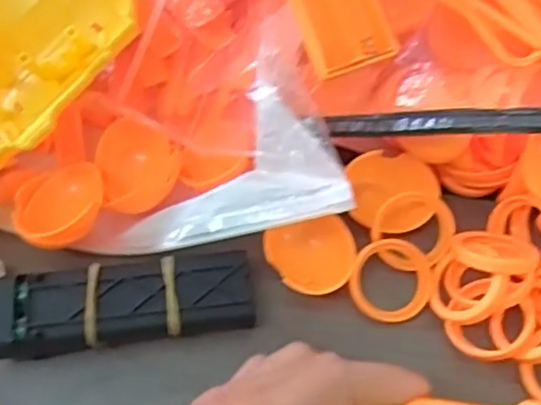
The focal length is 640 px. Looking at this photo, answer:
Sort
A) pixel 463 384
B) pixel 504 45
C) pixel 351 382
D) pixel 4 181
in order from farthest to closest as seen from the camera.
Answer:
pixel 4 181, pixel 463 384, pixel 504 45, pixel 351 382

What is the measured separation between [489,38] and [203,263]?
0.147 metres

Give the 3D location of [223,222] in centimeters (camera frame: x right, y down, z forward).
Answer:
(-1.9, 0.8, 26.6)

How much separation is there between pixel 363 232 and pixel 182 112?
4.11 inches

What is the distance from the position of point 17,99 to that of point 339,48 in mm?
154

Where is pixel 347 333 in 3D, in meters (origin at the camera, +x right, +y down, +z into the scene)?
(0.034, 0.058, 0.283)

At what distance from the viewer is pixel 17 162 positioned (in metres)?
0.310

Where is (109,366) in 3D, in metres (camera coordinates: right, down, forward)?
(-0.069, 0.070, 0.273)

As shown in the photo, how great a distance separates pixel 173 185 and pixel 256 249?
0.049m

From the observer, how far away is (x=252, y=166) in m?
0.281

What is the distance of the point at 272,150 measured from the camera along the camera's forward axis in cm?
26.7

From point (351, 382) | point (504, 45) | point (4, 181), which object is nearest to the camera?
point (351, 382)

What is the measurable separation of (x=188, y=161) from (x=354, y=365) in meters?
0.132

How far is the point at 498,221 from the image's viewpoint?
28.5 centimetres

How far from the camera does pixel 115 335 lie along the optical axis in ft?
0.861

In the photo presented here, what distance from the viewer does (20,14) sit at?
11.37 inches

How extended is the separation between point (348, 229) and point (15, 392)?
0.517ft

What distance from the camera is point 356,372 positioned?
20.9 cm

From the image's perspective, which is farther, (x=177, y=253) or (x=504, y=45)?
(x=177, y=253)

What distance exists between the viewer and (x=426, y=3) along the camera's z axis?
261 millimetres

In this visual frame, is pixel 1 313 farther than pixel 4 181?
No

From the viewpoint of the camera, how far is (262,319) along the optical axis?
0.281 m
